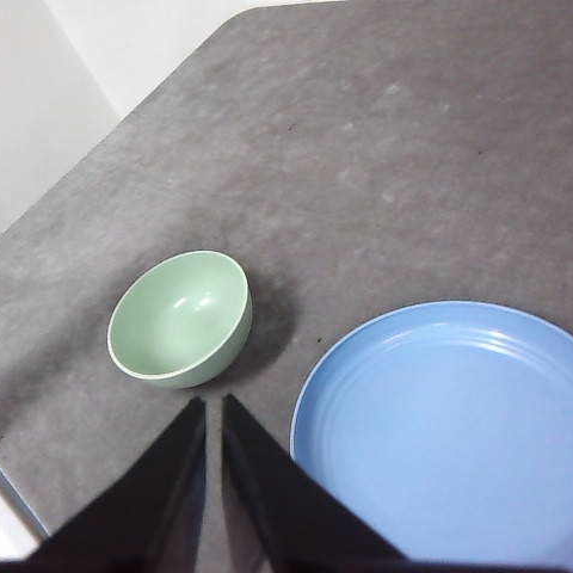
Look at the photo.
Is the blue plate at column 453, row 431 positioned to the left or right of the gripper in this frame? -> Right
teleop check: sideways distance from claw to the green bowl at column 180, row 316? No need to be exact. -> 3 cm left
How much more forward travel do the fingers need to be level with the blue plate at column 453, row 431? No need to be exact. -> 19 cm
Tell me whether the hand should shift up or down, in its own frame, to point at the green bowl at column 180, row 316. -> Down
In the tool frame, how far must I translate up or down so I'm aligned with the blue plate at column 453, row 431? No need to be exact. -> 15 cm down
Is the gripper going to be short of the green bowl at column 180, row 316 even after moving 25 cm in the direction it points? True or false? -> True
